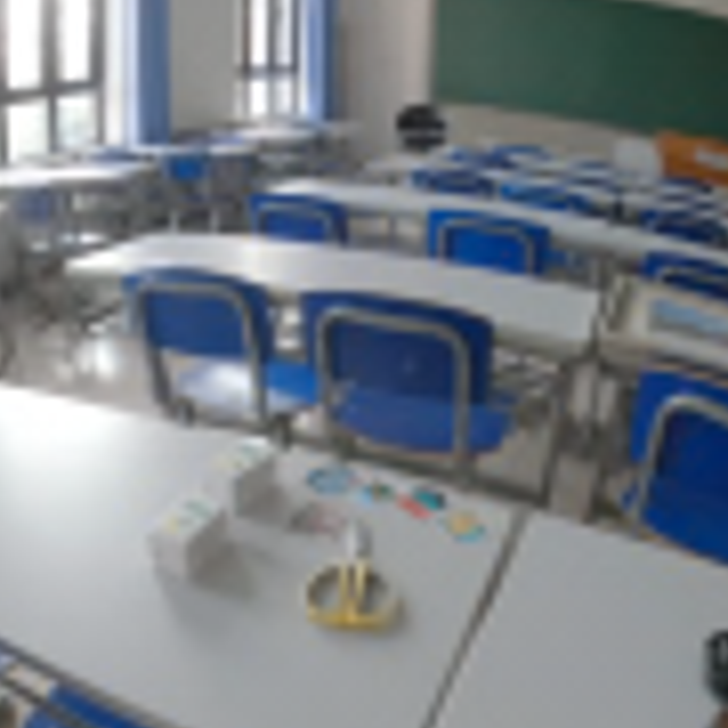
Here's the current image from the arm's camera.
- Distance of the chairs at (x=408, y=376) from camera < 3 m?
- Yes
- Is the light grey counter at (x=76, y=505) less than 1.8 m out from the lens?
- Yes
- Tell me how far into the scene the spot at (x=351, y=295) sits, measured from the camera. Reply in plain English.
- About 1.34 m from the camera.
